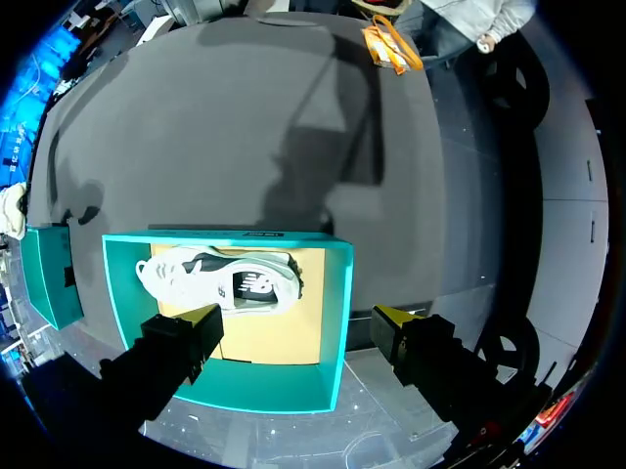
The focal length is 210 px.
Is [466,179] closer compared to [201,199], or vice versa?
[201,199]

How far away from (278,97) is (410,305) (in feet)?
1.726

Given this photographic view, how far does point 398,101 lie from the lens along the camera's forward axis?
366 mm

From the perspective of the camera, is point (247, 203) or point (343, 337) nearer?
point (343, 337)

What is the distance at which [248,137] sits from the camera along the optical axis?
0.347 meters

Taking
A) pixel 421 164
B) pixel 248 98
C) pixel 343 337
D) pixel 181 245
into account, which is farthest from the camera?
pixel 421 164

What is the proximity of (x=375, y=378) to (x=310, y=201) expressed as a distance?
1.230 feet

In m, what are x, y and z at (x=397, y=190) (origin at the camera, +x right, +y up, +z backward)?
(0.183, 0.088, -0.382)

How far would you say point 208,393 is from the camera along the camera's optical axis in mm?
268

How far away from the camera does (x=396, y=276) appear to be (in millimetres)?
397

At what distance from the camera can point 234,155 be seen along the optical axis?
13.69 inches

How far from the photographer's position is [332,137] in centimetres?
36.1

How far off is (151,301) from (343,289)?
15.23 inches

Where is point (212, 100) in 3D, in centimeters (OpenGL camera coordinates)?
(-19.4, 27.8, -33.2)

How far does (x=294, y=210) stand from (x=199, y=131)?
0.835 ft

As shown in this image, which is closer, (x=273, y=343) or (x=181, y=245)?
(x=181, y=245)

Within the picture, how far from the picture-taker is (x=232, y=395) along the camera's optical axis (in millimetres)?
276

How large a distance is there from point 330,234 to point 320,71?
0.351 meters

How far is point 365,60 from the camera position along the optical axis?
1.148ft

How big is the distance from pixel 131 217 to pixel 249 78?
1.291ft

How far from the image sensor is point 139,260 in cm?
30.4

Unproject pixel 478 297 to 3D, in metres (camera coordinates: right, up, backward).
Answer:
(0.527, -0.195, -0.447)

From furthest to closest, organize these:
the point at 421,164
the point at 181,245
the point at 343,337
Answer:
1. the point at 421,164
2. the point at 181,245
3. the point at 343,337
